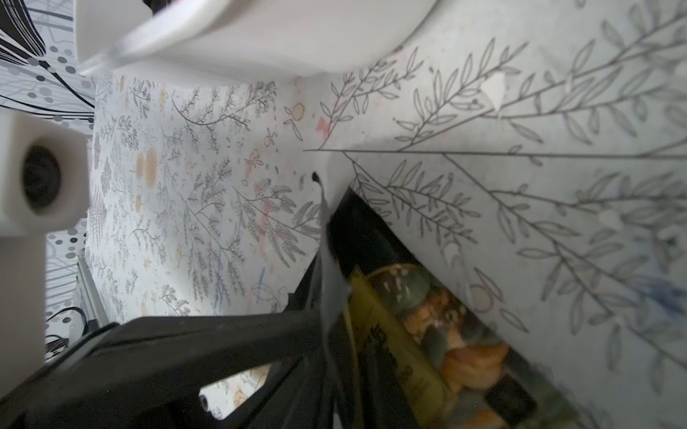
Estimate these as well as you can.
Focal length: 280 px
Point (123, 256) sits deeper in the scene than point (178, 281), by 12 cm.
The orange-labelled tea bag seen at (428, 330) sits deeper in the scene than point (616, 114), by 3 cm.
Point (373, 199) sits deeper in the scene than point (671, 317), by 5 cm.
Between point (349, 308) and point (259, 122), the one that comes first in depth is point (349, 308).
